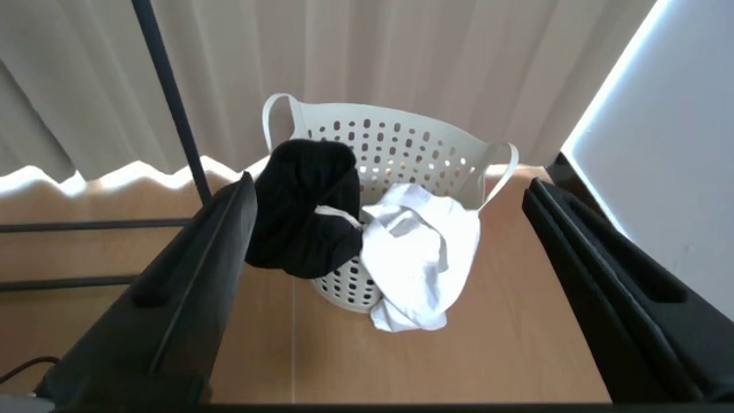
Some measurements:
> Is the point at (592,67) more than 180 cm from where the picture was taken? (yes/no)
No
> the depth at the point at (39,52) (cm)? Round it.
About 78 cm
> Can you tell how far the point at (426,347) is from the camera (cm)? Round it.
About 82 cm
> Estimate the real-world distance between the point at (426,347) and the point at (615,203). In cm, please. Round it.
About 66 cm
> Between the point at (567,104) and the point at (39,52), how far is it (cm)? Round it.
About 129 cm
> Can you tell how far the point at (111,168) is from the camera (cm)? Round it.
About 103 cm
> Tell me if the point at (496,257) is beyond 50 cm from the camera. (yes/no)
Yes
